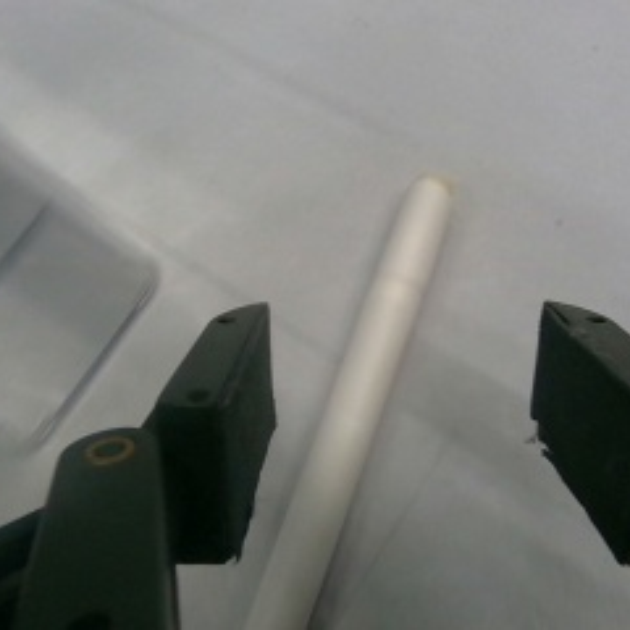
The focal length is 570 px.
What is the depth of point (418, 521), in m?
0.131
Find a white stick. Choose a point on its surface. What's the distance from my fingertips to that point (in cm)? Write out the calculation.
Where the fingertips would meet: at (398, 347), depth ≈ 11.2 cm
White stick: at (329, 476), depth ≈ 13.4 cm
Forward = object depth - fingertip depth = 13.4 - 11.2 = 2.2 cm
Right of the fingertips ≈ -1.4 cm
Down from the fingertips ≈ 3.2 cm
Distance = √(forward² + right² + down²) = √(2.2² + (-1.4)² + 3.2²) = 4.1 cm
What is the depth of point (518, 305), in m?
0.142
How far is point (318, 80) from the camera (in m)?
0.165
